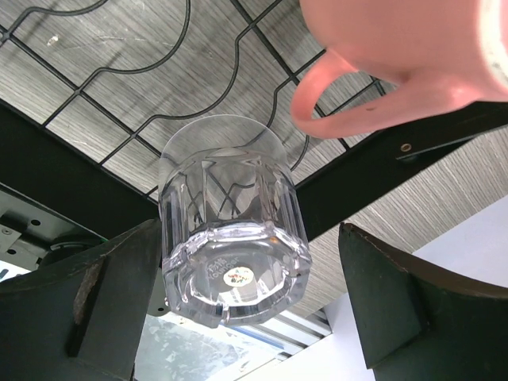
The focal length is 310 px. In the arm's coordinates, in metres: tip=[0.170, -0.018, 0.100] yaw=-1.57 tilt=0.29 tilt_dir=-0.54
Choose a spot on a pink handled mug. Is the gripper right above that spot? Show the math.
Pink handled mug: pixel (440, 49)
Where the gripper would land: (249, 227)
Gap right in the picture ≈ 0.045 m
Gap up in the picture ≈ 0.085 m
Picture right, in the arm's axes = (cos(yaw), sin(yaw)) = (cos(-1.57), sin(-1.57)) = (0.001, -1.000)
Picture up, in the arm's axes = (-sin(yaw), cos(yaw)) = (1.000, 0.001)
Move = gap right × picture right + gap up × picture up = 0.045 × (0.001, -1.000) + 0.085 × (1.000, 0.001) = (0.085, -0.045) m
Target = tip + move = (0.170, -0.018) + (0.085, -0.045) = (0.255, -0.063) m
Distance to move = √(0.085² + (-0.045)²) = 0.096 m
Lined up (within 0.02 m)? 0.096 ≥ 0.02, so no
